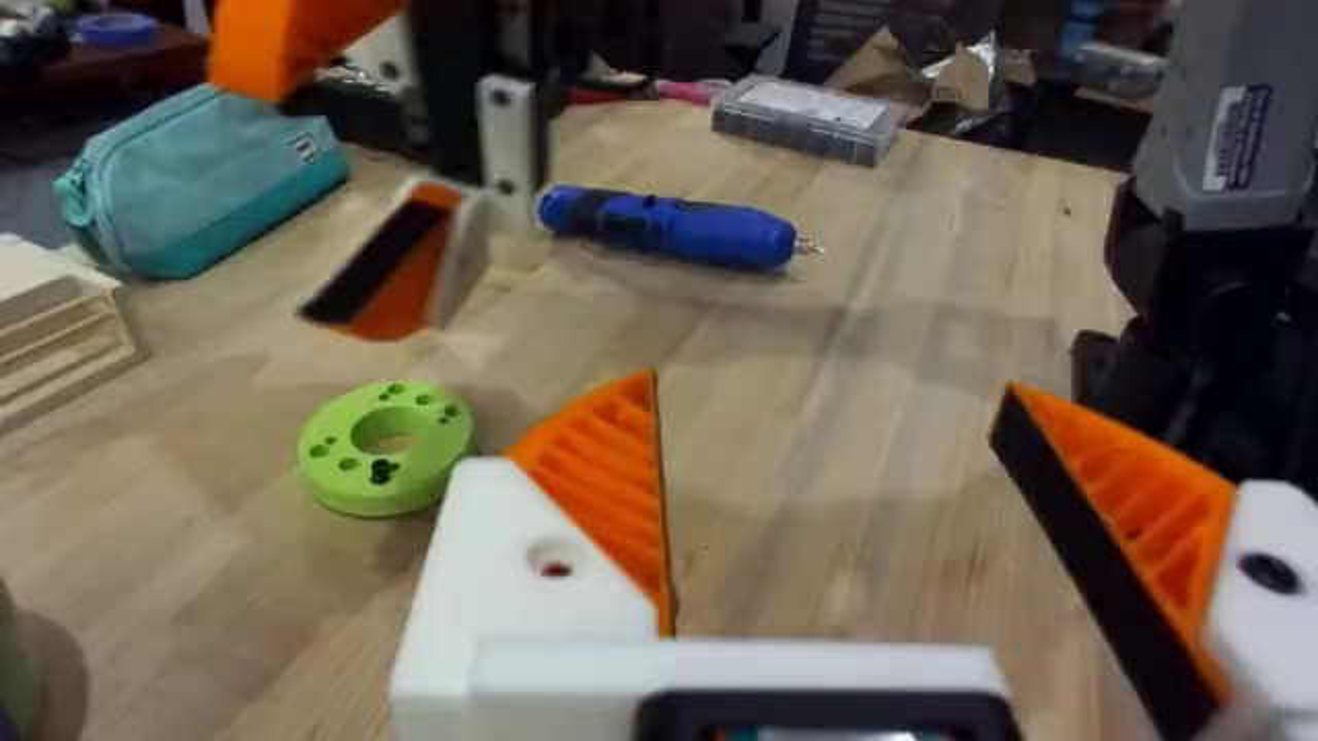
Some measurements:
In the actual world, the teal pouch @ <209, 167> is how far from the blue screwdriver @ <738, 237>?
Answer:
38.9 cm
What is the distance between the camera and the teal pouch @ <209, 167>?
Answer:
54.2 cm
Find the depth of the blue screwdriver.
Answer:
56.9 cm
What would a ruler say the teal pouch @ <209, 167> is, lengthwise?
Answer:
20.4 cm
